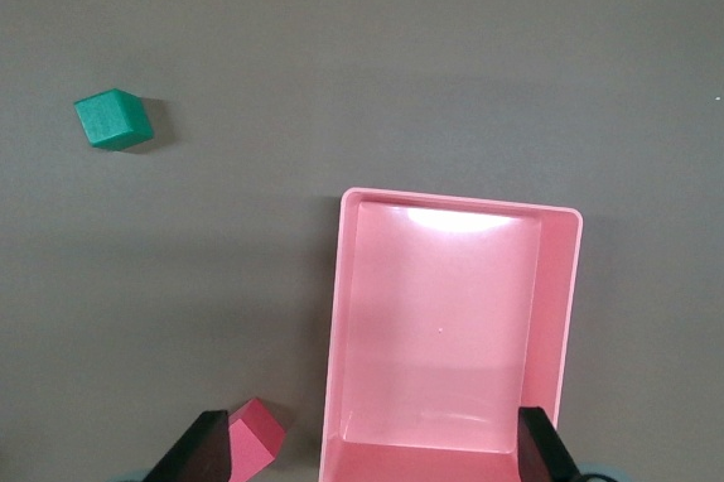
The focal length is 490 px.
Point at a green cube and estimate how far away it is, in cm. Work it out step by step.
Pixel: (114, 116)
Edges: (85, 130), (144, 109)
Span in pixels = √((144 - 85)² + (130 - 109)²) = 63 px
Physical span ≈ 6.4 cm
Distance from the camera = focal length × physical span / span in pixels = 490 × 6.4 / 63 = 49.8 cm
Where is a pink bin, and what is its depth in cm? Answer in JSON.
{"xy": [452, 290], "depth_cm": 58.2}
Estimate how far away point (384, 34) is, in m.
0.56
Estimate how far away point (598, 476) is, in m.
0.11
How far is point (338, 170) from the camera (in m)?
0.57
